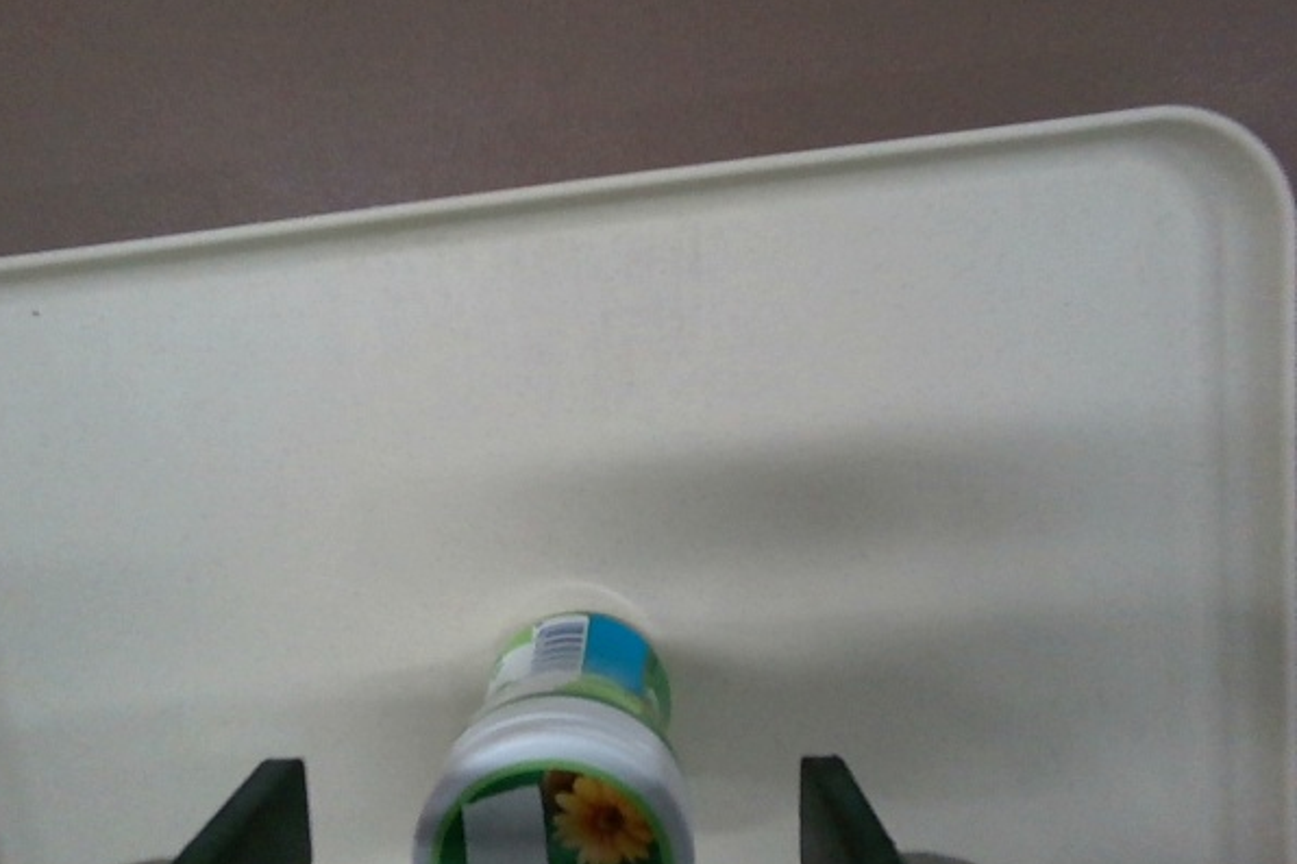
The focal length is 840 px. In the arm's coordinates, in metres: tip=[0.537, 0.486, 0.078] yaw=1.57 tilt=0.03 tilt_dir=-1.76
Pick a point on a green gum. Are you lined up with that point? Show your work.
Green gum: pixel (553, 847)
Spot straight below the gripper: (558, 760)
Offset right in the picture ~ -0.001 m
Offset up in the picture ~ -0.017 m
Picture right, in the arm's axes = (cos(yaw), sin(yaw)) = (cos(1.57), sin(1.57)) = (0.001, 1.000)
Picture up, in the arm's axes = (-sin(yaw), cos(yaw)) = (-1.000, 0.001)
Move = offset right * picture right + offset up * picture up = -0.001 * (0.001, 1.000) + (-0.017) * (-1.000, 0.001) = (0.017, -0.001) m
New position = tip + move = (0.537, 0.486) + (0.017, -0.001) = (0.554, 0.485) m
Length of the move = sqrt(0.017**2 + (-0.001)**2) = 0.017 m
Lined up (within 0.02 m)? 0.017 < 0.02, so yes
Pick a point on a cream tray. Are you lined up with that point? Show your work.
Cream tray: pixel (821, 386)
Spot straight below the gripper: (558, 760)
Offset right in the picture ~ 0.066 m
Offset up in the picture ~ 0.067 m
Picture right, in the arm's axes = (cos(yaw), sin(yaw)) = (cos(1.57), sin(1.57)) = (0.001, 1.000)
Picture up, in the arm's axes = (-sin(yaw), cos(yaw)) = (-1.000, 0.001)
Move = offset right * picture right + offset up * picture up = 0.066 * (0.001, 1.000) + 0.067 * (-1.000, 0.001) = (-0.067, 0.066) m
New position = tip + move = (0.537, 0.486) + (-0.067, 0.066) = (0.470, 0.552) m
Length of the move = sqrt((-0.067)**2 + 0.066**2) = 0.094 m
Lined up (within 0.02 m)? 0.094 >= 0.02, so no
